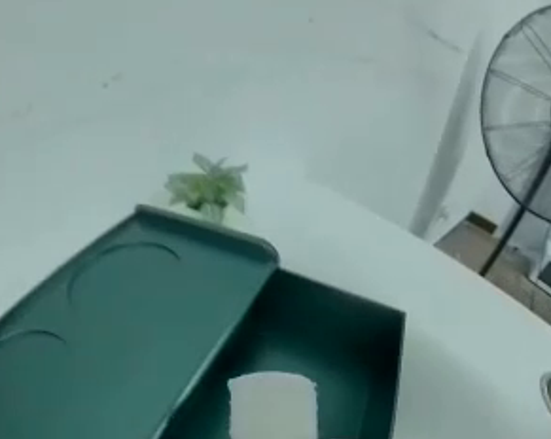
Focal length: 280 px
[INFO] green box pixel: x=339, y=358
[INFO] estimated depth of the worktop at x=487, y=362: 9.4 inches
[INFO] measured depth of the small plant: 14.6 inches
